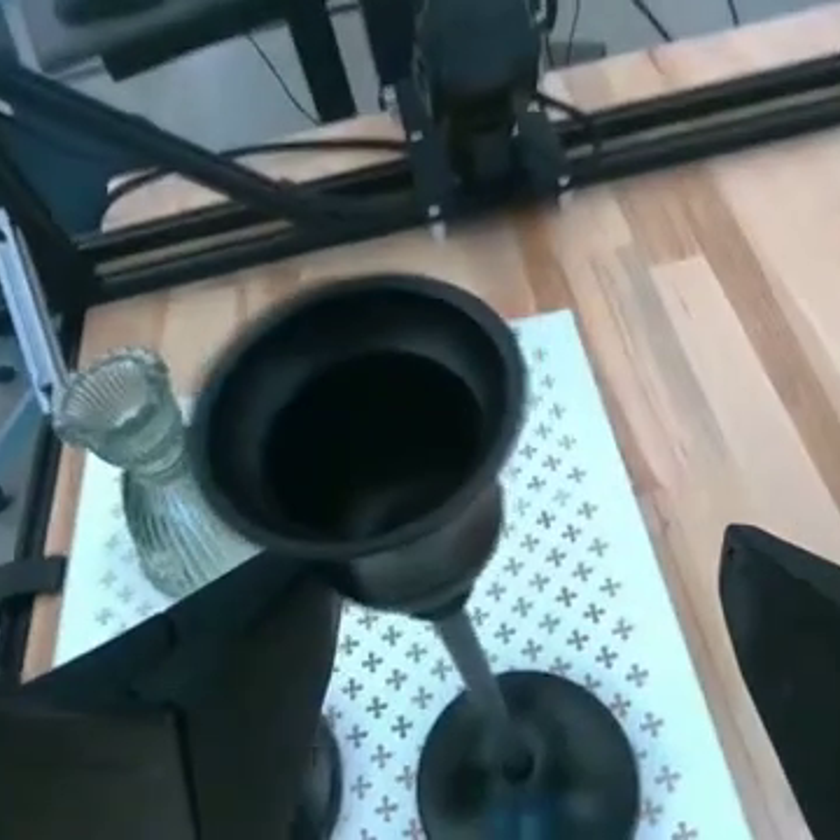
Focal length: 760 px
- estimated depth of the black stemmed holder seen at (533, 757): 218 millimeters
